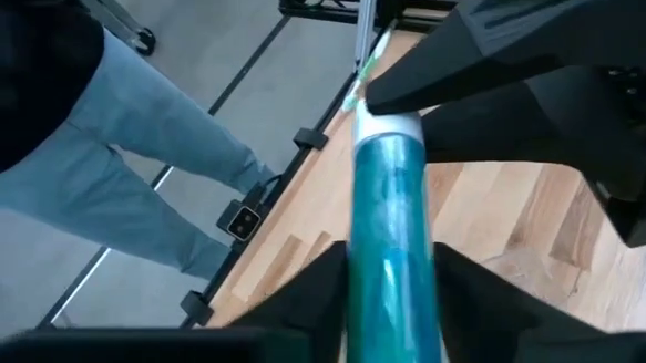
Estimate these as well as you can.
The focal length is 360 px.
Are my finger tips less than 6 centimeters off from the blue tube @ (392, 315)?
Yes.
